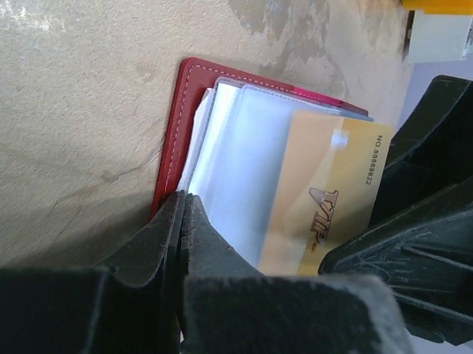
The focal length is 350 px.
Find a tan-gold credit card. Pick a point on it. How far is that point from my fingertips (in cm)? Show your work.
Where the fingertips would meet: at (183, 201), depth ≈ 14.8 cm
Tan-gold credit card: at (335, 154), depth ≈ 15.9 cm
Forward = object depth - fingertip depth = 15.9 - 14.8 = 1.1 cm
Right of the fingertips ≈ 7.0 cm
Down from the fingertips ≈ -1.9 cm
Straight-line distance = √(forward² + right² + down²) = √(1.1² + 7.0² + (-1.9)²) = 7.3 cm
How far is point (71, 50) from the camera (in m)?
0.098
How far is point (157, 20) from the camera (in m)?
0.120
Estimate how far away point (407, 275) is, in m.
0.151
